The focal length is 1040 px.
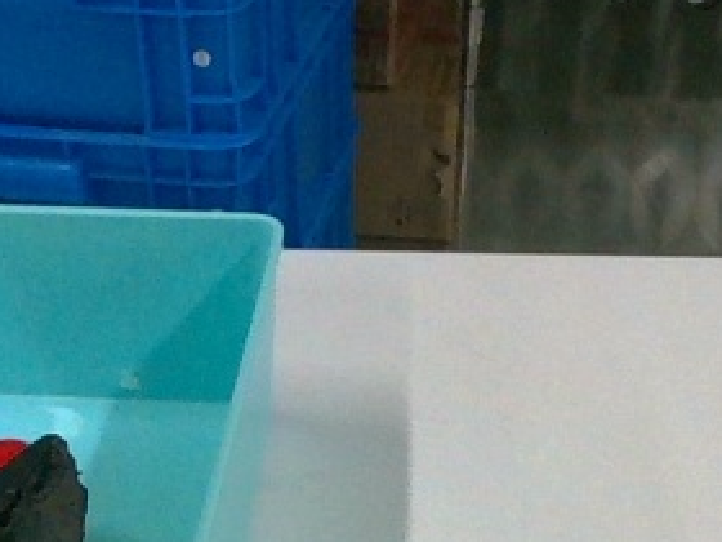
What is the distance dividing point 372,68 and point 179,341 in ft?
2.078

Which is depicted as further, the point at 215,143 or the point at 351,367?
the point at 215,143

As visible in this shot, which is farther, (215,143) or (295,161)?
(295,161)

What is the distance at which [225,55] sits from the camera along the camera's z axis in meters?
0.622

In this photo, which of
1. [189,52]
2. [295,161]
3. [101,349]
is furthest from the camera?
[295,161]

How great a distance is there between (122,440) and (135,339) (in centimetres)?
4.6

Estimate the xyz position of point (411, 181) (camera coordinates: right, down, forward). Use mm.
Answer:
(54, -95, 1111)

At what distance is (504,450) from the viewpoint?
1.586 feet

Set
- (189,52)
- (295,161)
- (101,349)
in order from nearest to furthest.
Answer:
(101,349) < (189,52) < (295,161)

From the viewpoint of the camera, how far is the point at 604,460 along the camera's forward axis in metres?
0.479

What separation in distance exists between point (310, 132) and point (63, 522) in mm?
746

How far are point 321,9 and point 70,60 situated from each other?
24.9 cm

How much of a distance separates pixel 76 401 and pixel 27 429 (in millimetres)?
26

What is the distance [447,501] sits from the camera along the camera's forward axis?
45.5cm

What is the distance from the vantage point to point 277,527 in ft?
1.448

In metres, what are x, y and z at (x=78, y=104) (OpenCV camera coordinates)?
(-0.176, -0.104, 0.653)

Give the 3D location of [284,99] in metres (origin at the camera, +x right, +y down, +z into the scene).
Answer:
(-0.053, -0.119, 0.722)

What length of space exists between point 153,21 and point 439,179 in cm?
53.7

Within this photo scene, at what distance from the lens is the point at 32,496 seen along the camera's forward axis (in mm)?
89

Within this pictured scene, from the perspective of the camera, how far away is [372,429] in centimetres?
49.4

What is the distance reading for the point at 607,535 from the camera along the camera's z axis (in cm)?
44.0

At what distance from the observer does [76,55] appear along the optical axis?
635 mm
